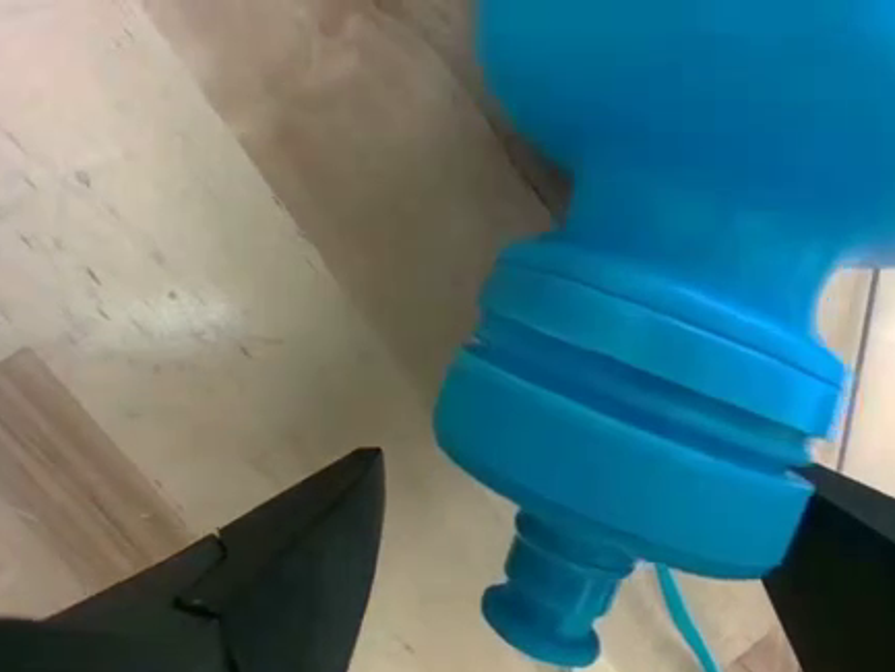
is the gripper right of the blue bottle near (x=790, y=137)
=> nope
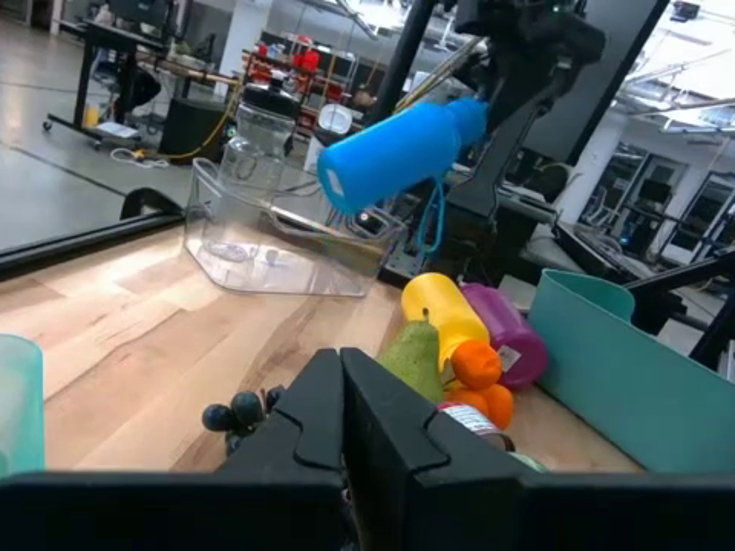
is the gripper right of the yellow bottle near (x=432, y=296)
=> nope
